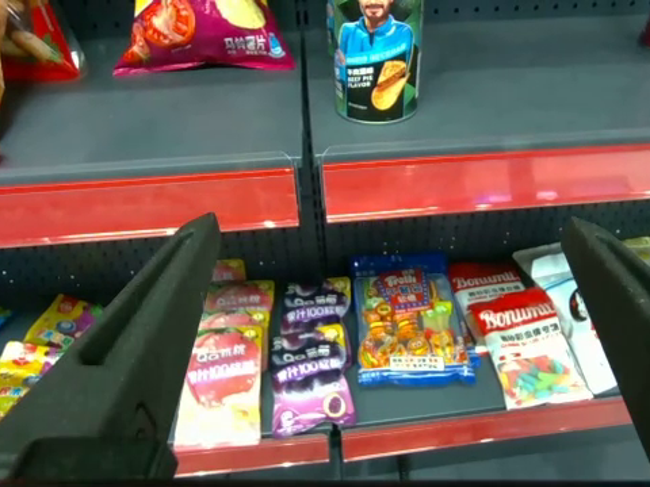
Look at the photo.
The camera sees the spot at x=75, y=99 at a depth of 40.1cm.
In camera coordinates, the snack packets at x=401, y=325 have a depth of 64.4cm.
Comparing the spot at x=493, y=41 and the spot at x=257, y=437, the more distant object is the spot at x=257, y=437.
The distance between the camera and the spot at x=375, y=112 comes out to 32.2cm.
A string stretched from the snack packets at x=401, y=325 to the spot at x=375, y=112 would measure 39.7cm.
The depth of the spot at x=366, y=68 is 30.6cm.
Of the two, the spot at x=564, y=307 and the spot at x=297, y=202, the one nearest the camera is the spot at x=297, y=202.
